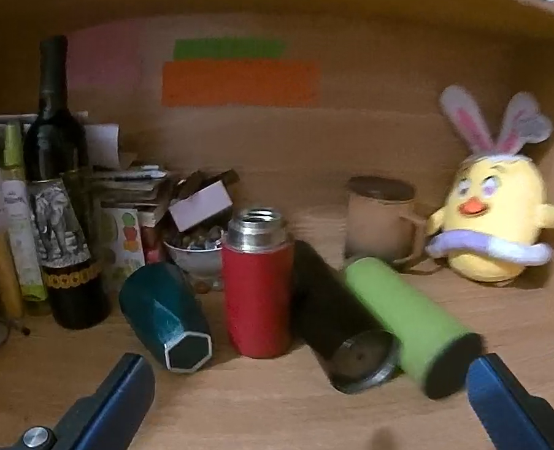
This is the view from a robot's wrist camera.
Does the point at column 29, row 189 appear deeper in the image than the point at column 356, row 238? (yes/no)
no
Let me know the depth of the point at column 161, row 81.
~467mm
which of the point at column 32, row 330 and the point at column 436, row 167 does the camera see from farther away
the point at column 436, row 167
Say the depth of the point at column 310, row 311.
~312mm
